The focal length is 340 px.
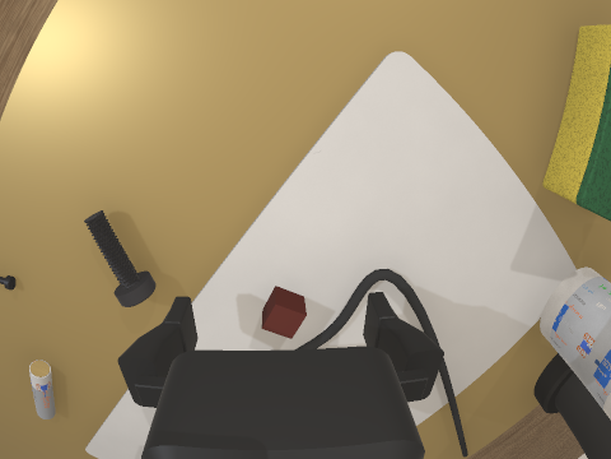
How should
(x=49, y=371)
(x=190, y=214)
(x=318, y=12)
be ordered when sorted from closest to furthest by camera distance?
(x=318, y=12), (x=190, y=214), (x=49, y=371)

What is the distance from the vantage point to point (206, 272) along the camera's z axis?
17.7cm

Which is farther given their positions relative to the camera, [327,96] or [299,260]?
[299,260]

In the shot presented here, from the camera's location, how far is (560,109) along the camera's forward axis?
156 mm

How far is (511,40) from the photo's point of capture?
0.461ft

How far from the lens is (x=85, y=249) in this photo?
0.166 m

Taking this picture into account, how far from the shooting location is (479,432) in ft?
0.898

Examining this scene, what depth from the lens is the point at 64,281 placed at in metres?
0.172

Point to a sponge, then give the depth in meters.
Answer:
(610,125), 0.124 meters

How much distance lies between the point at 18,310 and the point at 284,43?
0.243 metres

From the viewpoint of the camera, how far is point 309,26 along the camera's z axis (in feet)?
0.441

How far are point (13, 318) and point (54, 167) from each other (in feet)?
0.433

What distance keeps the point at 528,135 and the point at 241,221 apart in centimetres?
16.6

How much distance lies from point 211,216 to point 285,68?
7.9cm

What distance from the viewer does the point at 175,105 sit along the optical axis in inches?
5.61

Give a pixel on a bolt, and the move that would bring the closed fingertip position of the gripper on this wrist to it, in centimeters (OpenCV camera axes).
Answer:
[120,263], offset (-8.1, -2.4, -0.2)

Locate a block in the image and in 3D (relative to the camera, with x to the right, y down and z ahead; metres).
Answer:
(284, 313), at (-0.010, 0.041, 0.167)

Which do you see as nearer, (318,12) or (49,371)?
(318,12)

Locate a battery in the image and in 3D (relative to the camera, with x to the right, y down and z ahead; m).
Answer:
(42, 389), at (-0.199, 0.125, 0.189)

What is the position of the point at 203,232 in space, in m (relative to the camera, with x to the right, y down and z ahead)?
(-0.052, 0.002, 0.168)

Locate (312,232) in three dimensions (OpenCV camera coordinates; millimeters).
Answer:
(3, 2, 170)
